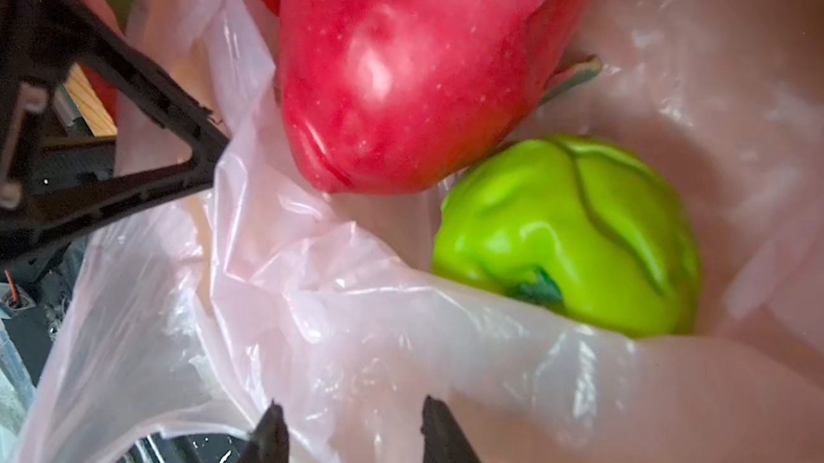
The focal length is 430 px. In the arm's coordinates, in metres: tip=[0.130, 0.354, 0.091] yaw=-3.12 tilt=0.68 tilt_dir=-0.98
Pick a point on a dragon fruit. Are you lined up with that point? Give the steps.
Dragon fruit: pixel (407, 31)
Spot straight below the gripper: (428, 339)
Offset right in the image: about 0.017 m (as if seen from straight overhead; perspective puts the point's pixel left of the landing spot)
Offset up in the image: about 0.078 m
Image right, in the arm's axes = (cos(yaw), sin(yaw)) = (cos(-3.12), sin(-3.12)) = (-1.000, -0.022)
Image up, in the arm's axes = (-sin(yaw), cos(yaw)) = (0.022, -1.000)
Move = offset right * image right + offset up * image up = 0.017 * (-1.000, -0.022) + 0.078 * (0.022, -1.000) = (-0.015, -0.078) m
Target = tip + move = (0.130, 0.354) + (-0.015, -0.078) = (0.115, 0.276) m
Length of the move = sqrt((-0.015)^2 + (-0.078)^2) = 0.079 m
Lined up (within 0.02 m)? 0.079 >= 0.02, so no
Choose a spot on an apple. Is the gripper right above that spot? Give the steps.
Apple: pixel (571, 236)
Spot straight below the gripper: (428, 339)
Offset right in the image: about 0.046 m
Offset up in the image: about 0.039 m
Image right, in the arm's axes = (cos(yaw), sin(yaw)) = (cos(-3.12), sin(-3.12)) = (-1.000, -0.022)
Image up, in the arm's axes = (-sin(yaw), cos(yaw)) = (0.022, -1.000)
Move = offset right * image right + offset up * image up = 0.046 * (-1.000, -0.022) + 0.039 * (0.022, -1.000) = (-0.045, -0.040) m
Target = tip + move = (0.130, 0.354) + (-0.045, -0.040) = (0.085, 0.314) m
Length of the move = sqrt((-0.045)^2 + (-0.040)^2) = 0.060 m
Lined up (within 0.02 m)? 0.060 >= 0.02, so no
